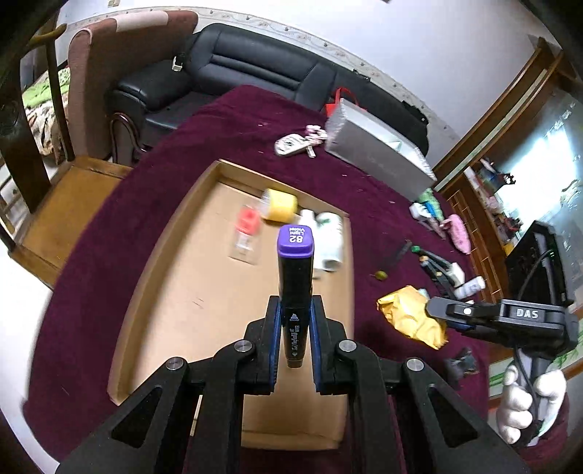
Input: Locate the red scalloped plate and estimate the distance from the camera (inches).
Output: not in this picture
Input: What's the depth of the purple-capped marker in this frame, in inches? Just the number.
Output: 3.5
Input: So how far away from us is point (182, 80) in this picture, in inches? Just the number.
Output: 36.3
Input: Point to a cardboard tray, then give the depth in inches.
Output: (204, 292), 8.4 inches
